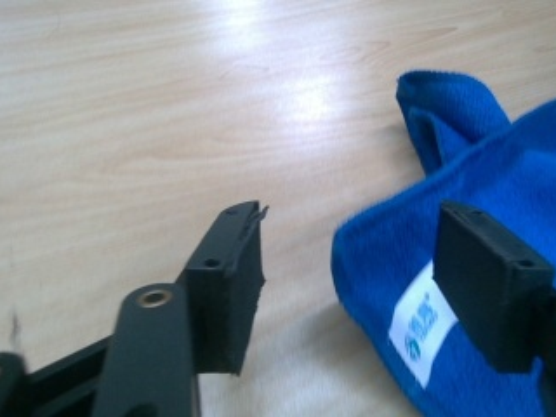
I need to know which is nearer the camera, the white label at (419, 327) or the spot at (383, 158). the white label at (419, 327)
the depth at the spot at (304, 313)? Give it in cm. around 13.5 centimeters
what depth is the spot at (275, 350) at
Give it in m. around 0.127 meters
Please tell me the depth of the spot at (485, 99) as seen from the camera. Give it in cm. around 16.4 centimeters
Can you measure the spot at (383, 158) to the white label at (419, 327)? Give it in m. around 0.092 meters
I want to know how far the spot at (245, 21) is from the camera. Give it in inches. around 11.1 inches
